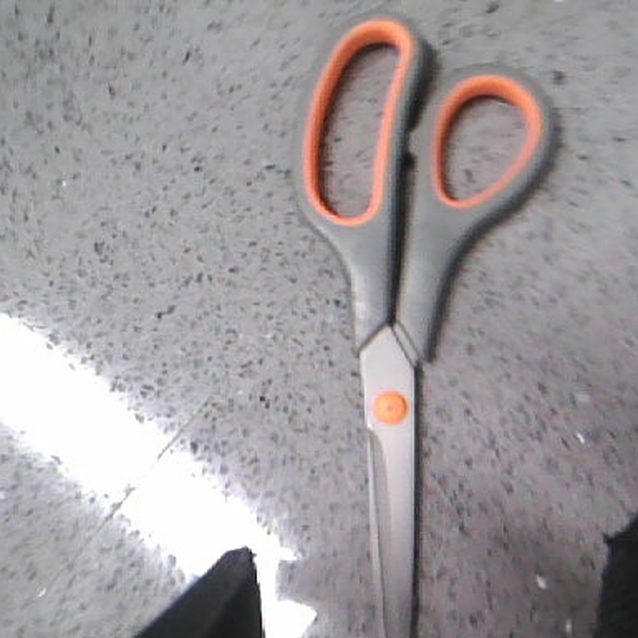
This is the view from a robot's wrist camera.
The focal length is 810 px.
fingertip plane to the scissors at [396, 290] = 14 centimetres
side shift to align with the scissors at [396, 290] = 1 centimetre left
